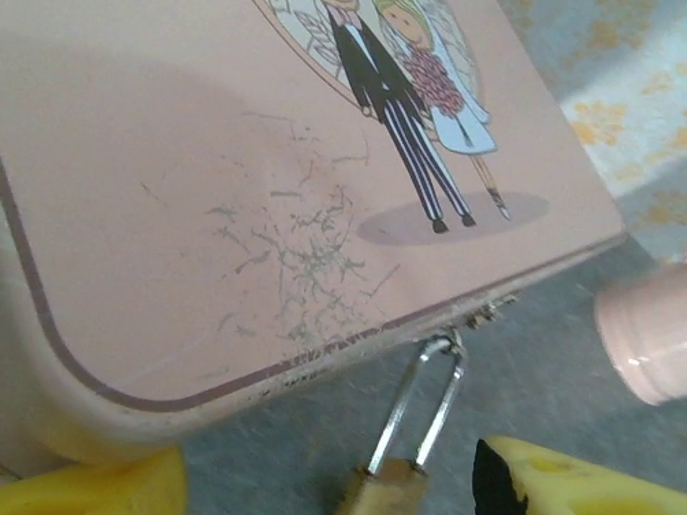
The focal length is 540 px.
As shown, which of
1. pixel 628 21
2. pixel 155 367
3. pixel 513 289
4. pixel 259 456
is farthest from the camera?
pixel 628 21

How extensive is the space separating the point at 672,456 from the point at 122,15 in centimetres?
44.1

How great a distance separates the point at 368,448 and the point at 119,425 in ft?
0.496

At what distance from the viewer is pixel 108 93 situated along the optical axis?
7.8 centimetres

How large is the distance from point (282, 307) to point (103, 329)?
0.029 meters

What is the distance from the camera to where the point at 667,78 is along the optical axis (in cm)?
47.4

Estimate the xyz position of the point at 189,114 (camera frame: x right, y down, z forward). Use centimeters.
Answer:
(-2.6, -2.4, 8.8)

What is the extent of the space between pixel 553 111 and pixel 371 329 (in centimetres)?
17.9

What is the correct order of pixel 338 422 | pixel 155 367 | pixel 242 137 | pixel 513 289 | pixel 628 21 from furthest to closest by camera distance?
pixel 628 21, pixel 338 422, pixel 513 289, pixel 242 137, pixel 155 367

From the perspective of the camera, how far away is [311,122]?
111 millimetres

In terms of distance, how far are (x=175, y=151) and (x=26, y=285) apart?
0.032 meters

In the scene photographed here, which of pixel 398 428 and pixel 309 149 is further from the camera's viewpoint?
pixel 398 428

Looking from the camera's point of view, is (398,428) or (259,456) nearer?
(259,456)

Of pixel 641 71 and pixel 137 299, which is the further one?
pixel 641 71

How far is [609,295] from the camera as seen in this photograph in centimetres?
41.2

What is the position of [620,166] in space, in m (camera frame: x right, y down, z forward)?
(0.272, -0.089, 0.543)

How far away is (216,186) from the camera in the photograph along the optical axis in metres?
0.086

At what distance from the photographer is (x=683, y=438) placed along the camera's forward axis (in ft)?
1.362

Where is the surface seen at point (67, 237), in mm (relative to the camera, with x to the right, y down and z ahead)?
(-34, -2, 65)

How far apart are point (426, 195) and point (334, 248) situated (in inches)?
1.59

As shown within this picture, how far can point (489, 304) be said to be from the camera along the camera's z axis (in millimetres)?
135

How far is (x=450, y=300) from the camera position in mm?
119

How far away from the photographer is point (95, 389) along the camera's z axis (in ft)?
0.196
